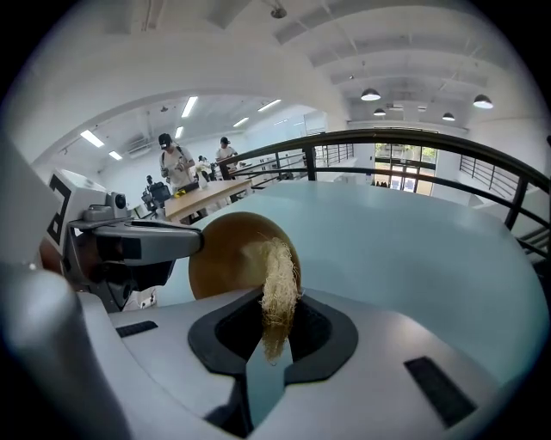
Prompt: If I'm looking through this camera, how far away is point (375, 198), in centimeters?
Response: around 40.7 centimeters

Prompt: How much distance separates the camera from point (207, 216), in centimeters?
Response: around 55.1 centimeters

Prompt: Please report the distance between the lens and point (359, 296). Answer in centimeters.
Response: around 15.9 centimeters

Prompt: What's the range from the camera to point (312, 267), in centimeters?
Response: around 23.1 centimeters

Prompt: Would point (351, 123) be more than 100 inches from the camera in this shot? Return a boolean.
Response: true

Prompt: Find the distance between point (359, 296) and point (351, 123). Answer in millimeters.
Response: around 7651 millimeters

